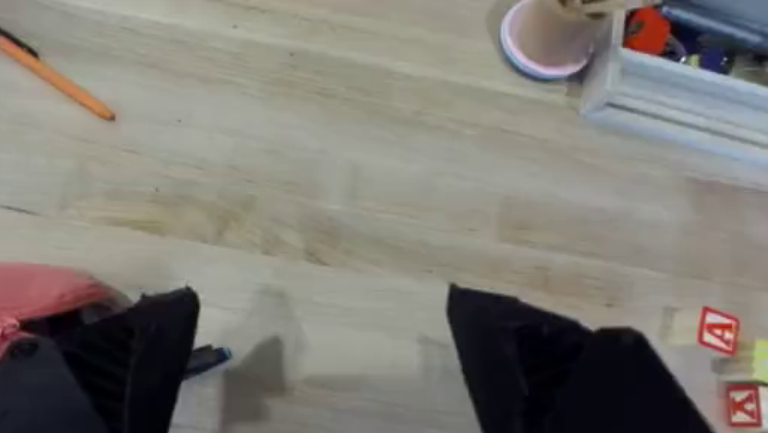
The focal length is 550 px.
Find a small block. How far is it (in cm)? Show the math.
Position in the image: (717, 328)
Edges: (698, 324), (736, 337)
Span in pixels = √((736 − 698)² + (337 − 324)²) = 40 px
Physical span ≈ 2.8 cm
Distance = focal length × physical span ÷ span in pixels = 550 × 2.8 ÷ 40 = 38.5 cm
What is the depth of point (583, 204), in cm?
44.7
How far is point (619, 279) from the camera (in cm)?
43.3
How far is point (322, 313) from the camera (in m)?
0.40
